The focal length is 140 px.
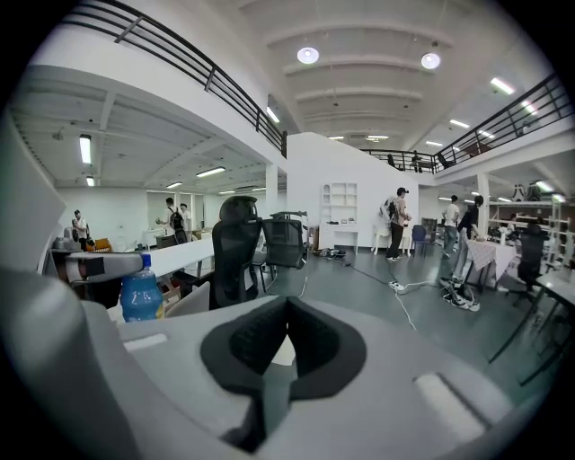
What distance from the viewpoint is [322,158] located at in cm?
377.9

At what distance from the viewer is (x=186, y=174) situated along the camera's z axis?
3933 millimetres

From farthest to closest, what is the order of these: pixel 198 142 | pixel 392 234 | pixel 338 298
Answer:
pixel 392 234 > pixel 198 142 > pixel 338 298

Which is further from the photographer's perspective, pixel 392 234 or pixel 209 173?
pixel 209 173

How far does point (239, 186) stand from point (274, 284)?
4712mm

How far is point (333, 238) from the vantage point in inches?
135.50

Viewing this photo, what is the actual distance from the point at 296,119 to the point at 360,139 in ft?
12.922

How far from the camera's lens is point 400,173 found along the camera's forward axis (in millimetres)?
3092

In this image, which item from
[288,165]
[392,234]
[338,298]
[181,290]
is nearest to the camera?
[181,290]

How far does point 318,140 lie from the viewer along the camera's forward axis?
3.755m

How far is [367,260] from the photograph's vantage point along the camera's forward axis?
282.2 cm

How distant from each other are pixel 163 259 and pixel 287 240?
1244 mm

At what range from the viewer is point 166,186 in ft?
13.886

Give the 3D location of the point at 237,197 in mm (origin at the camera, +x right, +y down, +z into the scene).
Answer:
(-319, -197, 806)

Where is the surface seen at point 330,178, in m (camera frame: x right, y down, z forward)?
(1.214, -1.477, 3.750)

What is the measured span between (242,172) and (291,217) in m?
2.724

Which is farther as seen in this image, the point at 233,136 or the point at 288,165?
the point at 288,165

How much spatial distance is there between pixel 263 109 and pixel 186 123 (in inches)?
91.42

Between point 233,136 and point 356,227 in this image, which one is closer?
point 233,136

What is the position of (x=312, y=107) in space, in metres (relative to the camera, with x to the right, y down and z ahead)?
(1.096, -5.668, 5.035)

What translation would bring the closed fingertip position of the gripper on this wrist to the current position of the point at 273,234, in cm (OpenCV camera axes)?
(-17.5, 1.2, 151.6)

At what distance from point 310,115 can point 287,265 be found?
739.4cm

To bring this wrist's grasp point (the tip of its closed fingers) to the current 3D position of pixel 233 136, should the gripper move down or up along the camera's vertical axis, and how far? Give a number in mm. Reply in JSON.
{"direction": "up", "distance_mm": 1634}

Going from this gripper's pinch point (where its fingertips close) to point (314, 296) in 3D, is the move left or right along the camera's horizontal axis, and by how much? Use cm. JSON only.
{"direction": "right", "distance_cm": 33.7}

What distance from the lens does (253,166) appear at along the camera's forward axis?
13.639 feet

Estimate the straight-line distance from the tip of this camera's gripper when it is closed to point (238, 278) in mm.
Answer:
949

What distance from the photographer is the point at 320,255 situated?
3.252 metres
